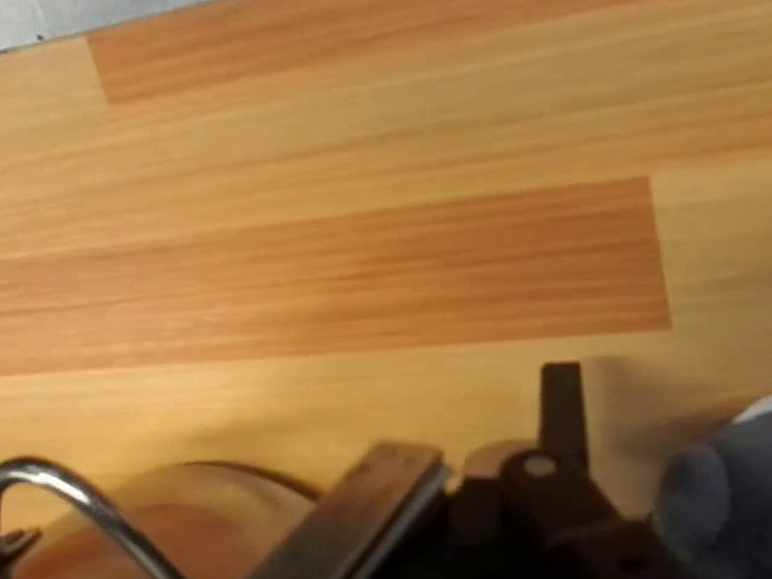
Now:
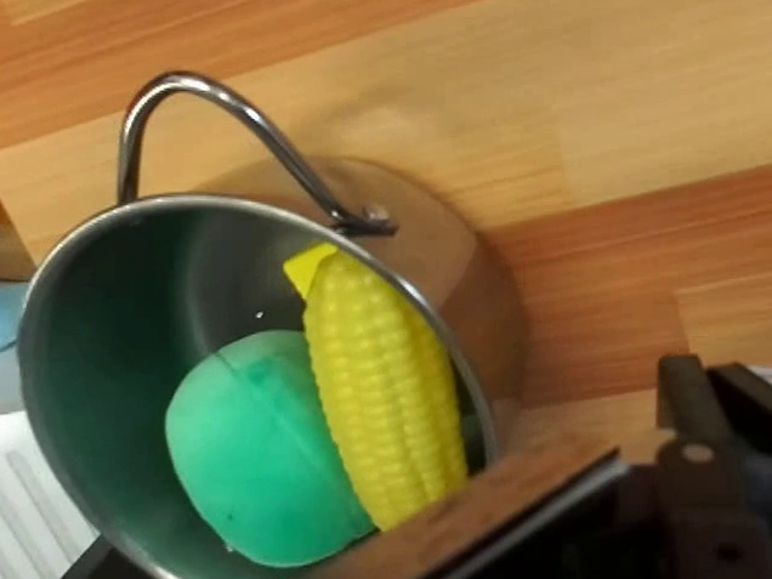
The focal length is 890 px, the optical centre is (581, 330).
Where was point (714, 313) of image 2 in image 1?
out of view
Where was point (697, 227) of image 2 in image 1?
out of view
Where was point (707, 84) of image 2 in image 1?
hidden
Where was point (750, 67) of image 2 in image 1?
hidden
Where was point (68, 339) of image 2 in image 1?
out of view
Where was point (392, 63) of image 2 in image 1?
[330, 392]
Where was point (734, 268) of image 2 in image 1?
out of view
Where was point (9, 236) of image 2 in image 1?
out of view
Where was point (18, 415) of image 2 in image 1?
out of view
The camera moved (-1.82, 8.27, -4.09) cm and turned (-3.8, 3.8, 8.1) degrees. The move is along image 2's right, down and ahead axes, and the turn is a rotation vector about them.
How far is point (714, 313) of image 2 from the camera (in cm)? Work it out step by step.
In image 1: out of view, so can't triangulate
Depth by eye ≈ 25.8 cm
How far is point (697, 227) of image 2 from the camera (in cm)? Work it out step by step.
In image 1: out of view, so can't triangulate
Depth by eye ≈ 24.7 cm
